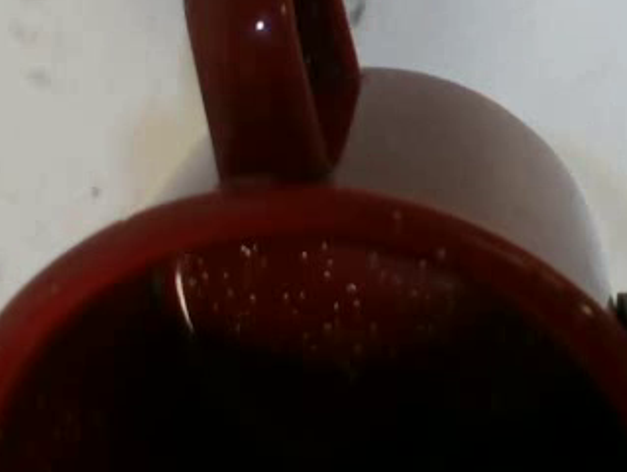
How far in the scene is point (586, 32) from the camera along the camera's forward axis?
0.326 metres

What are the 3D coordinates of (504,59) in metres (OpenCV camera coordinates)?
(0.054, -0.050, 0.329)

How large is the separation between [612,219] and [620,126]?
0.026 meters

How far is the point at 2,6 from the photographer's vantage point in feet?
1.131

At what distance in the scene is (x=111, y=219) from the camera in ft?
1.145

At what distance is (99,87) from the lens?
34.4 cm

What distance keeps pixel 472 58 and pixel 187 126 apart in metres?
0.084

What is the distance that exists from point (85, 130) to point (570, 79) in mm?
139

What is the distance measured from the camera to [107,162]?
0.347 m

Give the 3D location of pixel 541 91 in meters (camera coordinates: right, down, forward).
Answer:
(0.064, -0.041, 0.329)

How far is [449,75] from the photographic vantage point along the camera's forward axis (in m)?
0.332

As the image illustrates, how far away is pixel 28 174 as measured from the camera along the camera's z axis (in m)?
0.350

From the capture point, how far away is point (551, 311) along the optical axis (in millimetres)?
126

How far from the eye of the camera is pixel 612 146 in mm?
329

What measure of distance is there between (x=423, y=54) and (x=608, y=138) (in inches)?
2.26

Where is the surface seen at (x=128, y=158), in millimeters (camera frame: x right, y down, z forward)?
(-53, -23, 346)

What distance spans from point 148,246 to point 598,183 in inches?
8.82
